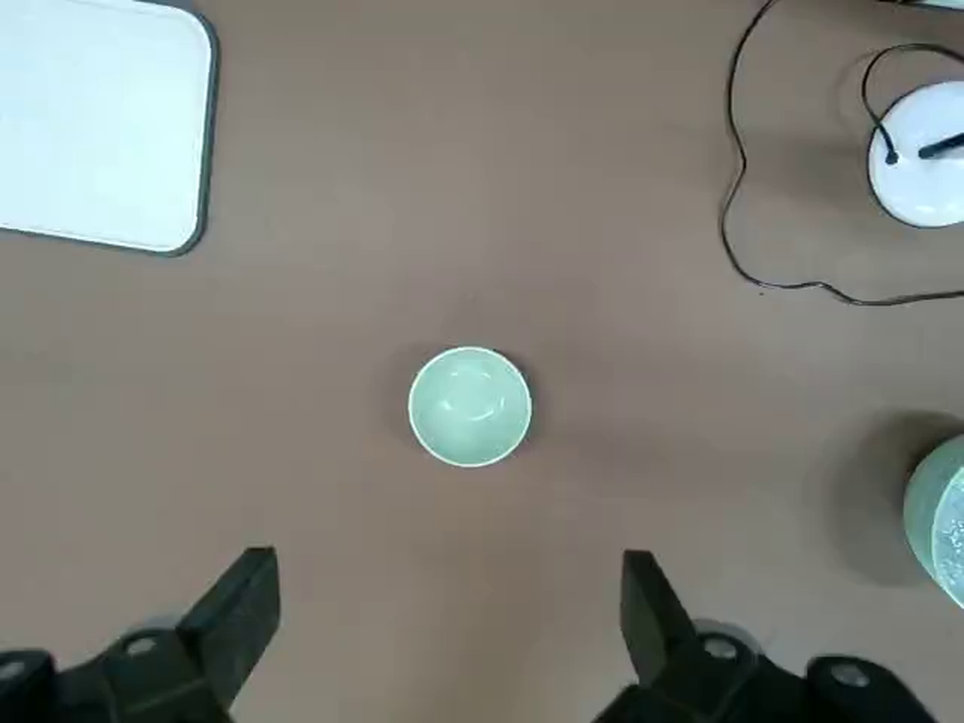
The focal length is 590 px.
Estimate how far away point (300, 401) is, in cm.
63.1
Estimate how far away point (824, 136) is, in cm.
58.7
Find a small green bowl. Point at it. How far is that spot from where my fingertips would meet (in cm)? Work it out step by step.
Where the fingertips would meet: pixel (453, 559), depth: about 15.6 cm
Small green bowl: pixel (470, 399), depth: about 62.3 cm
Forward = object depth - fingertip depth = 62.3 - 15.6 = 46.7 cm
Right of the fingertips: about -0.6 cm
Down from the fingertips: about -1.9 cm
Straight-line distance = sqrt(forward^2 + right^2 + down^2) = sqrt(46.7^2 + (-0.6)^2 + (-1.9)^2) = 46.7 cm
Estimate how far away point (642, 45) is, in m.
0.58
